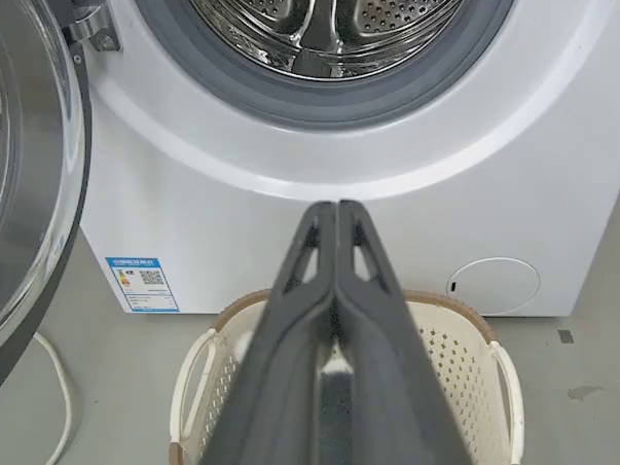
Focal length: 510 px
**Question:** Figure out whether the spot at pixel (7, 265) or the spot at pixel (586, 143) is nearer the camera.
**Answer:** The spot at pixel (7, 265) is nearer.

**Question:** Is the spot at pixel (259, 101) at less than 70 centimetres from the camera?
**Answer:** yes

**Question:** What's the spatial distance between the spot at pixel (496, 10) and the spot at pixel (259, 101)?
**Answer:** Approximately 23.6 centimetres.

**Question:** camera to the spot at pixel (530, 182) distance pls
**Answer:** Its depth is about 49.4 centimetres.

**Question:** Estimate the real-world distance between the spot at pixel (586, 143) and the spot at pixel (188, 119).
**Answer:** ~39.6 centimetres

